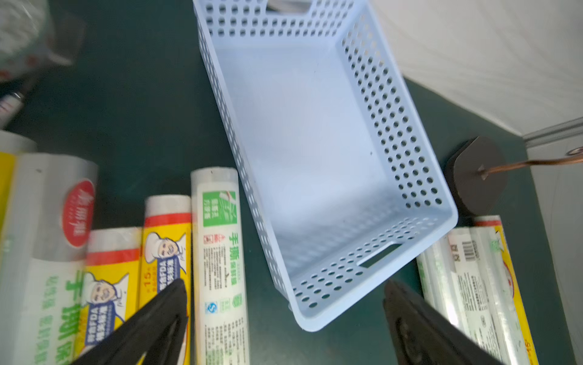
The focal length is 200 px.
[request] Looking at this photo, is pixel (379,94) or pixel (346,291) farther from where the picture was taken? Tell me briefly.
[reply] Comparing pixel (346,291) and pixel (379,94), the more distant object is pixel (379,94).
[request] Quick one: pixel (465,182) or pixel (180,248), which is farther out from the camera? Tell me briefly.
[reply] Between pixel (180,248) and pixel (465,182), the greater distance from the camera belongs to pixel (465,182).
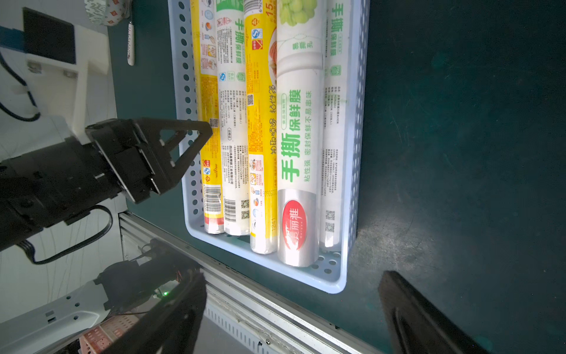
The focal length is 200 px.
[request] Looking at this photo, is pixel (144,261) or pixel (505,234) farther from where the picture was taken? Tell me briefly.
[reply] Comparing pixel (505,234) and pixel (144,261), the more distant object is pixel (144,261).
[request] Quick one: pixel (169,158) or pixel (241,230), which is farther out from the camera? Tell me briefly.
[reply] Between pixel (241,230) and pixel (169,158), the greater distance from the camera belongs to pixel (241,230).
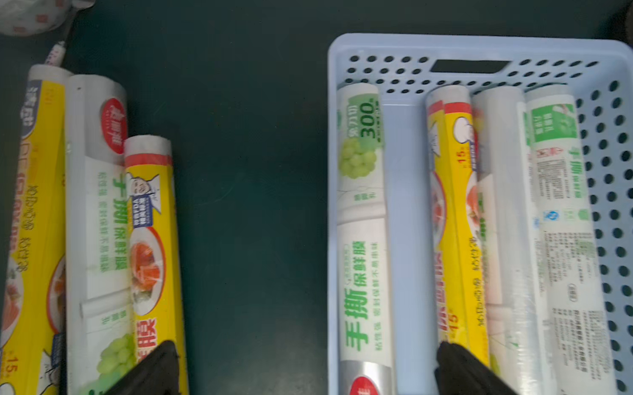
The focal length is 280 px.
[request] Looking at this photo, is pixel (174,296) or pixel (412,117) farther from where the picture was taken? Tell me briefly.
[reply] Comparing pixel (412,117) and pixel (174,296), the more distant object is pixel (412,117).
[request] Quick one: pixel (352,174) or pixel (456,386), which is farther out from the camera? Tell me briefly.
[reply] Between pixel (456,386) and pixel (352,174), the greater distance from the camera belongs to pixel (352,174).
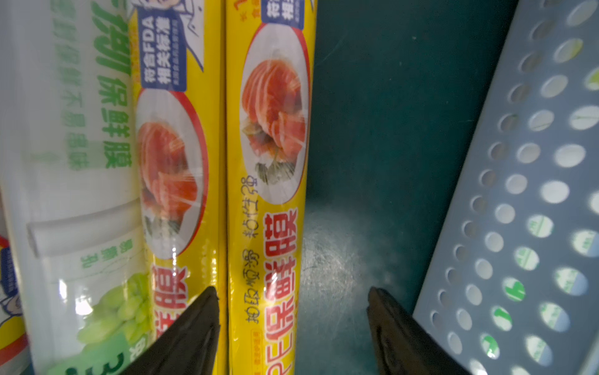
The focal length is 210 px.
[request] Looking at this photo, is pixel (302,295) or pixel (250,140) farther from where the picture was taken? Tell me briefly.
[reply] Comparing pixel (250,140) and pixel (302,295), the more distant object is pixel (302,295).
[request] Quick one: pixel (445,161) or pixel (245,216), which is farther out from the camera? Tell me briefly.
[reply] Between pixel (245,216) and pixel (445,161), the greater distance from the camera belongs to pixel (445,161).
